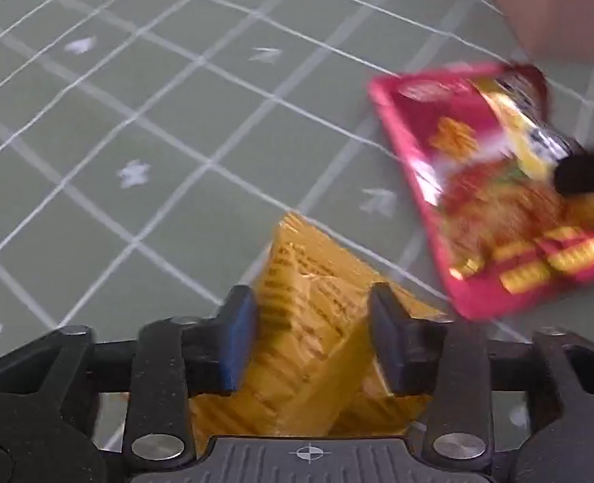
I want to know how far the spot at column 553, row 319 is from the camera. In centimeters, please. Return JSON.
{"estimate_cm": 18.9}
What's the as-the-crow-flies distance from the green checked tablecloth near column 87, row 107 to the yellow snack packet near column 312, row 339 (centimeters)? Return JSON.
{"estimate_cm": 18.3}
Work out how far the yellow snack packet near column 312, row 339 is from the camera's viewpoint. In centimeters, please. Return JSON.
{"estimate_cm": 13.9}
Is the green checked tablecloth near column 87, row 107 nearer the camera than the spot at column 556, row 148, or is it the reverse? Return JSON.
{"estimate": "spot at column 556, row 148"}
